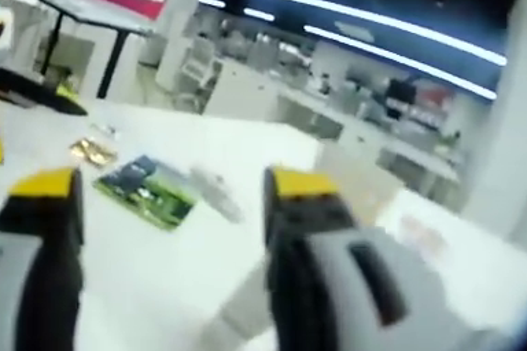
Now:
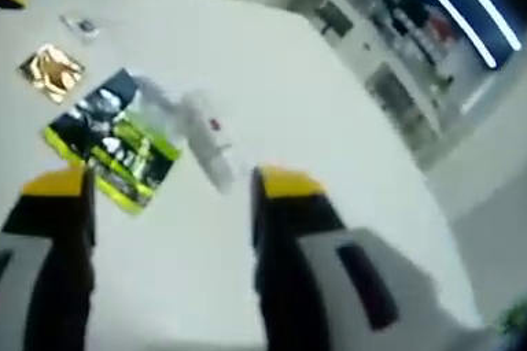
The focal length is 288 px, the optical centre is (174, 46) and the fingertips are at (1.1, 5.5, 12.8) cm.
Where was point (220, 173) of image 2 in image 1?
[230, 211]
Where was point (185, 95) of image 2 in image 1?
[192, 168]
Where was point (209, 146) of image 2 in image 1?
[218, 193]
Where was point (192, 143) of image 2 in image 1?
[205, 194]
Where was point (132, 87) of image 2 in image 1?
[153, 164]
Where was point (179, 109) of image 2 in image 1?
[190, 178]
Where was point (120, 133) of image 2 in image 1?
[149, 187]
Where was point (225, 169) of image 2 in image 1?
[234, 207]
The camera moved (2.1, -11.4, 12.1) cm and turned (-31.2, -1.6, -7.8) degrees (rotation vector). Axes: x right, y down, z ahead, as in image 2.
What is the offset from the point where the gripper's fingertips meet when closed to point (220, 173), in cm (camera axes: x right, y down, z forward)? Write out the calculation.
Same point in image 1: (230, 211)
Lens distortion: too large to triangulate
Depth ~ 29.3 cm
Right of the camera ~ 5.1 cm
Down from the camera ~ 14.0 cm
From the fingertips = (right, down, depth) - fingertips = (5.1, 14.0, 29.3) - (1.1, 5.5, 12.8) = (4.0, 8.5, 16.5) cm
If I closed now, would that point be between the fingertips? no
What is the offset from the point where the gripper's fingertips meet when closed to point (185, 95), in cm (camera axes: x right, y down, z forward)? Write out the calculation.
Same point in image 1: (192, 168)
Lens distortion: too large to triangulate
Depth ~ 34.0 cm
Right of the camera = (x - centre x) * depth / focal length = (185 - 174) * 34.0 / 288 = 1.3 cm
Down from the camera = (y - centre y) * depth / focal length = (95 - 46) * 34.0 / 288 = 5.8 cm
From the fingertips = (right, down, depth) - fingertips = (1.3, 5.8, 34.0) - (1.1, 5.5, 12.8) = (0.2, 0.3, 21.2) cm
If I closed now, would that point be between the fingertips? no
